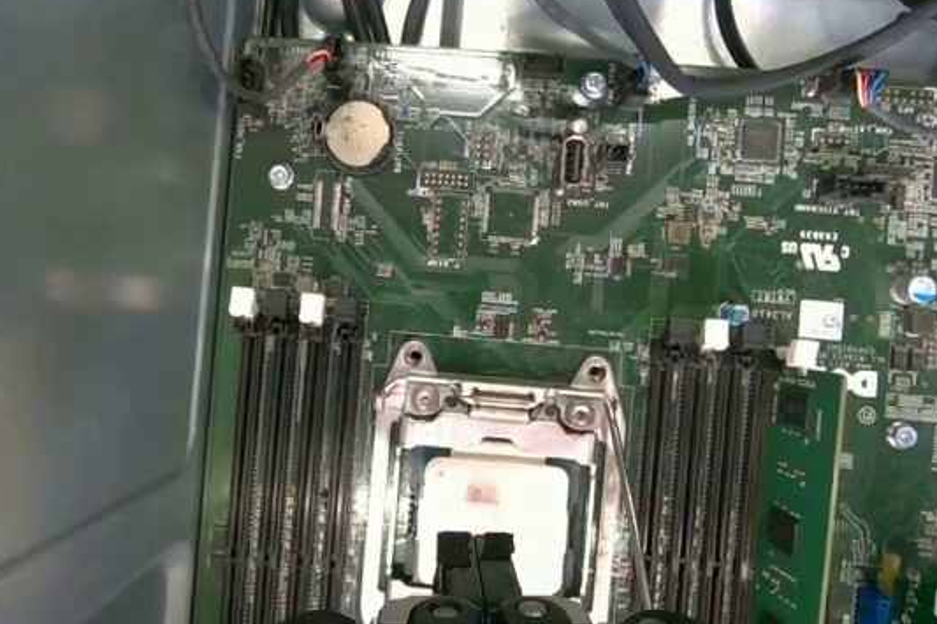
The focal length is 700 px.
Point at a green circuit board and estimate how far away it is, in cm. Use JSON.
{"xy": [668, 234], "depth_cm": 21.0}
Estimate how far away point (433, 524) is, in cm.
20.6
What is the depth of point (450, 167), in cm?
21.6
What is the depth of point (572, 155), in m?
0.203
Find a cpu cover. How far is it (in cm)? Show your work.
Position in the image: (498, 412)
Edges: (370, 480), (630, 487)
Size in the image = sqrt((630 - 370)**2 + (487 - 480)**2) = 260 px
Real size ~ 7.9 cm
Depth = focal length * real size / size in the image = 700 * 7.9 / 260 = 21.3 cm
